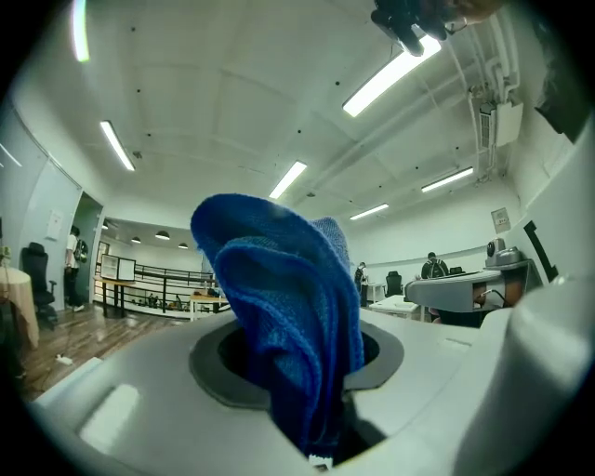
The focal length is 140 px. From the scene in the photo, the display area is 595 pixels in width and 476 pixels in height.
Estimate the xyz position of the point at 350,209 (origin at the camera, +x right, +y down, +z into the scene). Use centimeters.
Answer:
(194.4, -93.4, 482.7)

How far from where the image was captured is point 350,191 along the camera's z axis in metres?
3.929

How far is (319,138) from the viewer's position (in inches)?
95.04

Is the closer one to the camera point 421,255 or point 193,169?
point 193,169

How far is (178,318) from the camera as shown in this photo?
237.7cm

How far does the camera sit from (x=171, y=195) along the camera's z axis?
2871 mm

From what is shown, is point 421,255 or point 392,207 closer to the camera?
point 421,255

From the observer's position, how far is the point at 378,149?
233.5 cm

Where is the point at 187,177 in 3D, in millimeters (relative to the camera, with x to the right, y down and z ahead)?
(-3041, -1624, 3147)

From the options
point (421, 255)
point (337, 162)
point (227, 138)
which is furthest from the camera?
point (421, 255)

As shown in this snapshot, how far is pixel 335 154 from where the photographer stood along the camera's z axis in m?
2.756

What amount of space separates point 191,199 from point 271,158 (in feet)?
7.787

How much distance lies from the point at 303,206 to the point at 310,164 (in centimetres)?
191.1

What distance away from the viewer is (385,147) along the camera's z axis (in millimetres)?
2306

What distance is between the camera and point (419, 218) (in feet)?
12.431

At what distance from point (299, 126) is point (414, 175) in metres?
3.073

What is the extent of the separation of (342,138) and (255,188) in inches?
105.39
